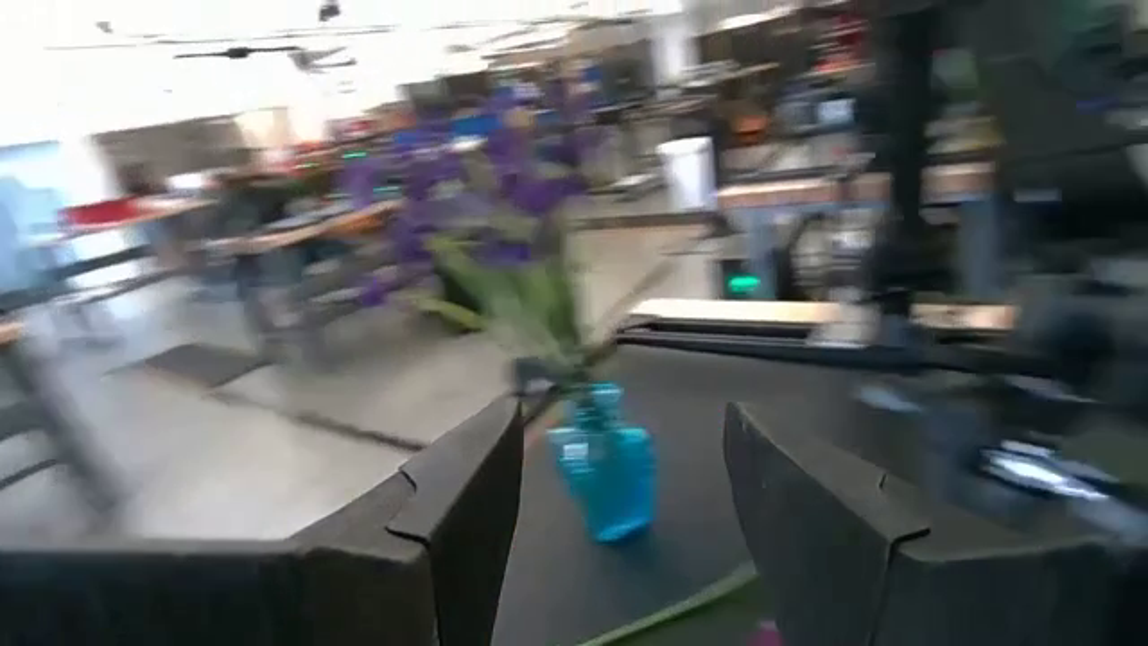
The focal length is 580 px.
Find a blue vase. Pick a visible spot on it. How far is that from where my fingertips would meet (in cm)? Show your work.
Where the fingertips would meet: at (632, 430), depth ≈ 11.0 cm
Blue vase: at (603, 447), depth ≈ 48.2 cm
Forward = object depth - fingertip depth = 48.2 - 11.0 = 37.2 cm
Right of the fingertips ≈ 1.1 cm
Down from the fingertips ≈ 7.9 cm
Straight-line distance = √(forward² + right² + down²) = √(37.2² + 1.1² + 7.9²) = 38.0 cm
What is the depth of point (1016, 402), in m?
0.365
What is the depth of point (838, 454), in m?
0.081
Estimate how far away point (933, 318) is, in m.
0.726
